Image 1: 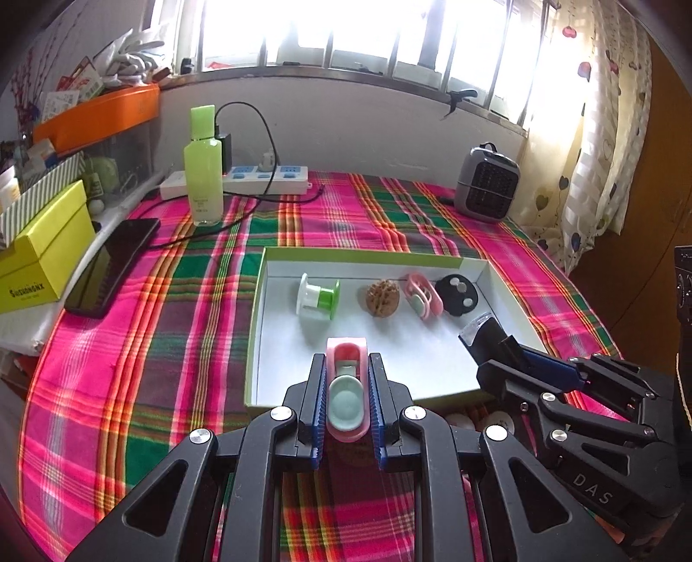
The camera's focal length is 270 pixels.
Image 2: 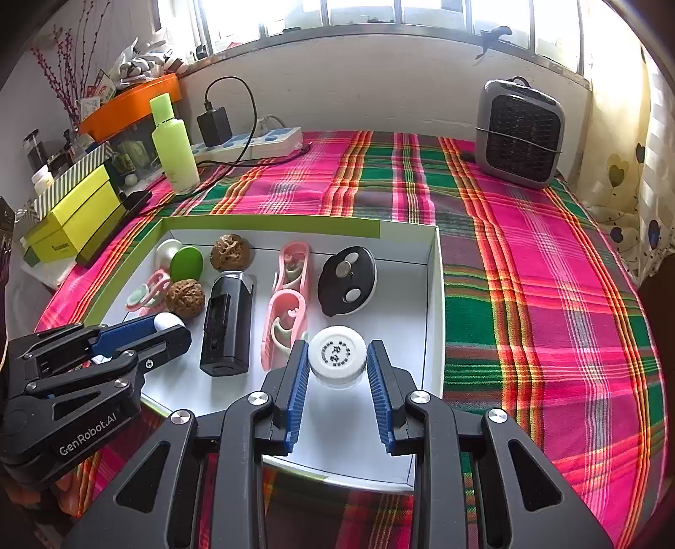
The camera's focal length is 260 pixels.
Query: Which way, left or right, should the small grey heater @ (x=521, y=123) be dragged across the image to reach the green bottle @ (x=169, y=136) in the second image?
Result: Left
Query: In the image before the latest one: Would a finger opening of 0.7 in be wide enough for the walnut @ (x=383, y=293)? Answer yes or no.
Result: No
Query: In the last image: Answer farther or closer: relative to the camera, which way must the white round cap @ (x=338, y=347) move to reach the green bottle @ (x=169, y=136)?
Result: Farther
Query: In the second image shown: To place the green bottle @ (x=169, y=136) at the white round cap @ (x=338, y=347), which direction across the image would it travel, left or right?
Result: Right
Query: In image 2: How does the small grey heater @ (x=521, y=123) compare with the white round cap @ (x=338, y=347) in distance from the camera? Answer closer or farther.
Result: Farther
